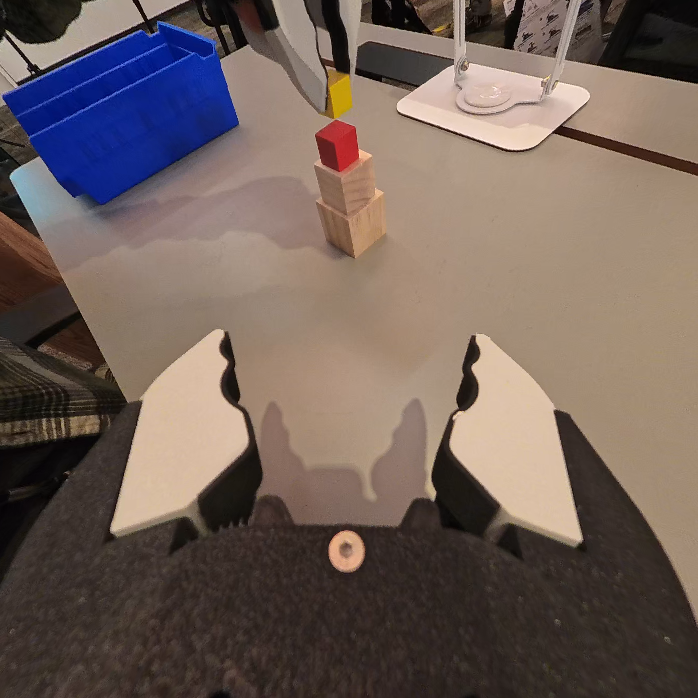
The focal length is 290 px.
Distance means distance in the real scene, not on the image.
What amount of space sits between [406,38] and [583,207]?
1.758 feet

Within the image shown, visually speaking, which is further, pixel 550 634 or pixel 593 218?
pixel 593 218

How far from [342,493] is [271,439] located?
7.4 centimetres

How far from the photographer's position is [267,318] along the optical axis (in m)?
0.307

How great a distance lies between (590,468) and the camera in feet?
0.223

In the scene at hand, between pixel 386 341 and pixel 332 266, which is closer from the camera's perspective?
pixel 386 341

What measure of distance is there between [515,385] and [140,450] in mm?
105

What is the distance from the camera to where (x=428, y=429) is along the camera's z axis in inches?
9.14

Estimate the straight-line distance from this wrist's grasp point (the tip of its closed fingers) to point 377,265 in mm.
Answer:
196

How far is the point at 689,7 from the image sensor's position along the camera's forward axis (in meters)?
0.692

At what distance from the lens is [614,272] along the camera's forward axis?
27.1cm

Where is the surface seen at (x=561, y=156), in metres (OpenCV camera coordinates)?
(0.255, -0.231, 0.352)

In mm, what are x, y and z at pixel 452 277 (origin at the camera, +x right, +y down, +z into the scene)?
(105, -73, 296)

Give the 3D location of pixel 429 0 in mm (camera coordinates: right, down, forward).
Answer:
(710, -3062, 2571)

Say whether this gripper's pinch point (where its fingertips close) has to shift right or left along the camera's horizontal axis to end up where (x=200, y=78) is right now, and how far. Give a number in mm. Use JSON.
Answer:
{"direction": "left", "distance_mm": 219}

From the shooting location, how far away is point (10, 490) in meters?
0.225

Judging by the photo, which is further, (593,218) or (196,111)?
(196,111)

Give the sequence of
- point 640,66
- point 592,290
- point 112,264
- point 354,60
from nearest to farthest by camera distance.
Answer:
point 354,60, point 592,290, point 112,264, point 640,66

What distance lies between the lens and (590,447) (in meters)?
0.073

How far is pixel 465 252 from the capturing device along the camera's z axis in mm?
308

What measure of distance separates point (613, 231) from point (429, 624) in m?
0.388

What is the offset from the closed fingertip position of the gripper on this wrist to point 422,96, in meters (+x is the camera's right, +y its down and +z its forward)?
(0.115, -0.383, 0.311)

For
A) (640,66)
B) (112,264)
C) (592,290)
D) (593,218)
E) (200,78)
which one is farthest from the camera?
(640,66)

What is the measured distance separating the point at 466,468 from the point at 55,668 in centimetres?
7.4

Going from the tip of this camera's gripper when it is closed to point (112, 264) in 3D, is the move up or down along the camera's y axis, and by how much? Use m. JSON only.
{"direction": "up", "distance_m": 0.103}

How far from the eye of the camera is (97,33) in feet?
9.920

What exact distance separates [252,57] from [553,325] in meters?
0.821
